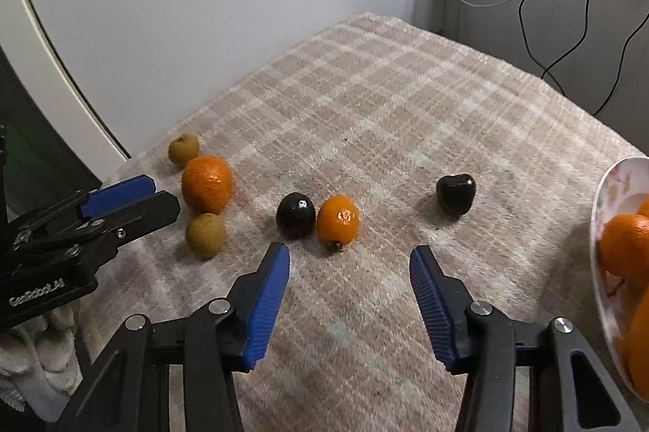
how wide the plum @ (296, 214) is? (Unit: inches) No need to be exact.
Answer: 1in
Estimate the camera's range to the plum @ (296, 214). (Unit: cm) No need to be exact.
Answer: 17cm
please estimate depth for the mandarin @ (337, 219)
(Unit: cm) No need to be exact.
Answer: 16cm
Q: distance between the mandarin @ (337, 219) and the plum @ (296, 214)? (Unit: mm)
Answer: 25mm
